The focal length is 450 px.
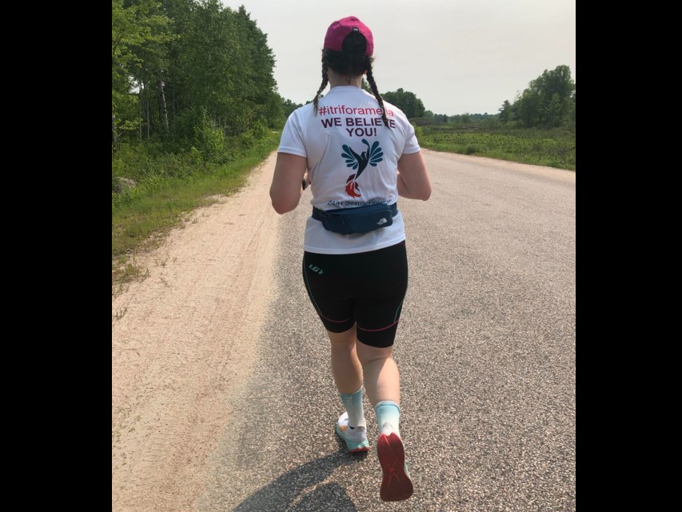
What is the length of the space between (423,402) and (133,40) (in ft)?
77.7

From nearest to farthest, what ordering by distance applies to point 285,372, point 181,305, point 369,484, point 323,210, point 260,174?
point 323,210
point 369,484
point 285,372
point 181,305
point 260,174

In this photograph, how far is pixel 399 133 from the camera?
193 cm

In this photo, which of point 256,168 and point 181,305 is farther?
point 256,168

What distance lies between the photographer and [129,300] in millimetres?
4933

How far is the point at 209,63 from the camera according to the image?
99.9 feet

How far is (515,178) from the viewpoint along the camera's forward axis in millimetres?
14987

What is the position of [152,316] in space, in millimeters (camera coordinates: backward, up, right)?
(-4536, -611, -1909)

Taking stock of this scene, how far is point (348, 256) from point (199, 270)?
4401mm

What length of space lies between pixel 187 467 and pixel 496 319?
297cm

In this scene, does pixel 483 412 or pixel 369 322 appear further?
pixel 483 412

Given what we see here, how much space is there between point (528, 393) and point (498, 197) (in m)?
8.95

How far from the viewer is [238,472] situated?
2.45 meters

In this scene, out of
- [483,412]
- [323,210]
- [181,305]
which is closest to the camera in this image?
[323,210]

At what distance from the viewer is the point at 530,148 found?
3238 centimetres

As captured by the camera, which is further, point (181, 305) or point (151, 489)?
point (181, 305)

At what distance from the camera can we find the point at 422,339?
12.8 ft

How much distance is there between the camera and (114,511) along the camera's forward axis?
222cm

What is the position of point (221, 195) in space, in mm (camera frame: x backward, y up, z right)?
(-12592, 1697, -3349)

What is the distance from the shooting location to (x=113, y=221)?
342 inches

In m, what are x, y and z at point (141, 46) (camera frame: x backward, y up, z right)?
(-28.74, 13.40, -12.81)

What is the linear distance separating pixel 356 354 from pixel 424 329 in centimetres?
190

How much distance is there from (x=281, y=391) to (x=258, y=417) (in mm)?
311
